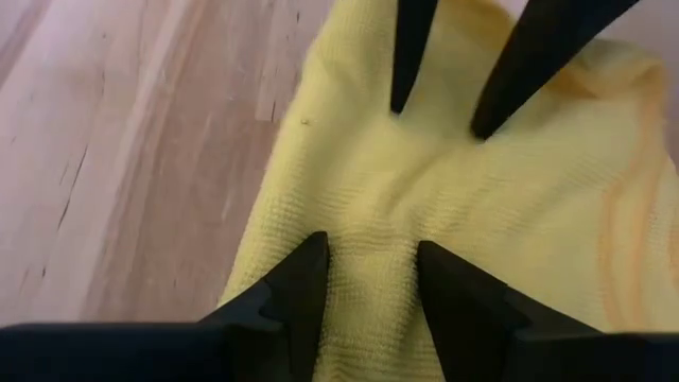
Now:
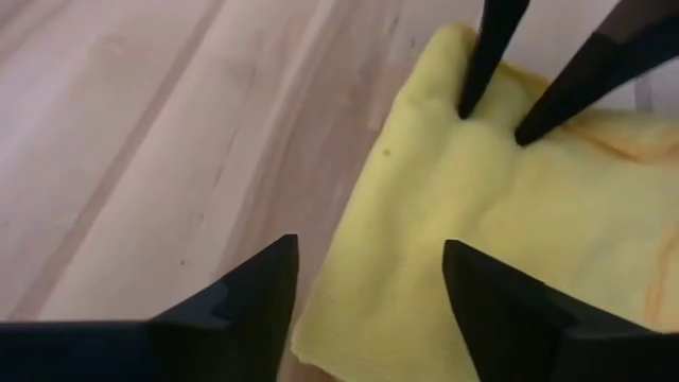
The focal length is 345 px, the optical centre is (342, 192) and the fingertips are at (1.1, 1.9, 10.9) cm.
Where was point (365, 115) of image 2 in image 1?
[251, 106]
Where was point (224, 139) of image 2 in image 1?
[69, 163]
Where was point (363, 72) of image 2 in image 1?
[242, 58]
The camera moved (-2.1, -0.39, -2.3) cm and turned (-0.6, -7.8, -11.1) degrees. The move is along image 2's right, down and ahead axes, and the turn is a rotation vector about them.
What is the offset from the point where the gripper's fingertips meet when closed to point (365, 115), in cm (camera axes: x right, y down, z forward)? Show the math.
Same point in image 1: (251, 106)
Lens distortion: small
Without the rotation = (251, 106) rotated by (0.6, 7.8, 11.1) degrees = (317, 93)
Shift in x = 317 - 365 = -48 px
Pixels from centre = 317 - 342 = -25 px
Depth = (focal length · move right - pixels from centre · move ahead) / shift = (345 · (-2.1) - (-25) · (-2.3)) / (-48) = (-724.5 - 57.5) / (-48) = -782 / (-48) = 16.3 cm
Right of the camera = (x - centre x) · depth / focal length = (365 - 342) · 16.3 / 345 = 1.1 cm
Down from the camera = (y - centre y) · depth / focal length = (115 - 192) · 16.3 / 345 = -3.6 cm
Offset = (right, down, depth) - fingertips = (1.1, -3.6, 16.3) - (1.1, 1.9, 10.9) = (0.0, -5.5, 5.4) cm
Would the fingertips close on that exact spot? no
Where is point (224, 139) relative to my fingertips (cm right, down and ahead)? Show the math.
Same point in image 1: (69, 163)
Lens distortion: small
Without the rotation = (69, 163) rotated by (0.6, 7.8, 11.1) degrees = (147, 119)
Shift in x = 147 - 224 = -77 px
Pixels from centre = 147 - 342 = -195 px
Depth = (focal length · move right - pixels from centre · move ahead) / shift = (345 · (-2.1) - (-195) · (-2.3)) / (-77) = (-724.5 - 448.5) / (-77) = -1173 / (-77) = 15.2 cm
Right of the camera = (x - centre x) · depth / focal length = (224 - 342) · 15.2 / 345 = -5.2 cm
Down from the camera = (y - centre y) · depth / focal length = (139 - 192) · 15.2 / 345 = -2.3 cm
Offset = (right, down, depth) - fingertips = (-5.2, -2.3, 15.2) - (1.1, 1.9, 10.9) = (-6.3, -4.2, 4.3) cm
Would the fingertips close on that exact spot? no
